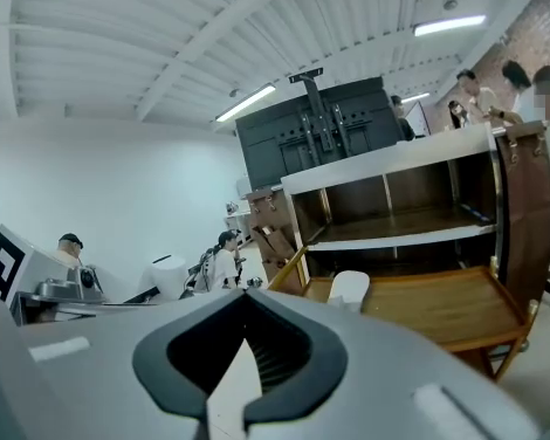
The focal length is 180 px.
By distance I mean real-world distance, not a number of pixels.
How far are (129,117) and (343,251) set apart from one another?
329.5 cm

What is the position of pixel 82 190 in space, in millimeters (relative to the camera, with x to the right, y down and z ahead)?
(-2379, -314, 1422)

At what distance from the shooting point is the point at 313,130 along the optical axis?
3.549 feet

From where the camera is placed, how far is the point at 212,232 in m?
3.11

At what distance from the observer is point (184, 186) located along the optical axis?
2.70 m

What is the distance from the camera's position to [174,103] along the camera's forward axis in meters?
2.20

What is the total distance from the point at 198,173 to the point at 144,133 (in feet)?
3.82

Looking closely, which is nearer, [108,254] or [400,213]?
[400,213]

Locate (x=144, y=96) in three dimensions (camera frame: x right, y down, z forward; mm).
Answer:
(-1850, -1782, 1768)

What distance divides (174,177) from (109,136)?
1.21 metres

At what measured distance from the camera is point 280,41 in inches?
64.65

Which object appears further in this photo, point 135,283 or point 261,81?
point 261,81

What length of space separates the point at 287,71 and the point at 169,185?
2714mm

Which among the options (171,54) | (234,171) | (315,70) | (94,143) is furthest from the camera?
(234,171)

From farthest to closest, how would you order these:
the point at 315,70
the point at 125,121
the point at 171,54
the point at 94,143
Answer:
1. the point at 125,121
2. the point at 94,143
3. the point at 171,54
4. the point at 315,70

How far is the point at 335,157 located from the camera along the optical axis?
3.671 feet

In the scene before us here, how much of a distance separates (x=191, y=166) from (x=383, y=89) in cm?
295.1

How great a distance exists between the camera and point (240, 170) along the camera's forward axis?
3917 mm

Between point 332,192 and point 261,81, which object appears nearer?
point 332,192

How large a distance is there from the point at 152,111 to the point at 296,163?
107.05 inches

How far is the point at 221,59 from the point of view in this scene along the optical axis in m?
1.68

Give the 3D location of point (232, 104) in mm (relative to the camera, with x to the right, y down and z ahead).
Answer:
(-755, -2172, 2850)

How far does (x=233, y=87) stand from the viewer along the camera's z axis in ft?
7.72
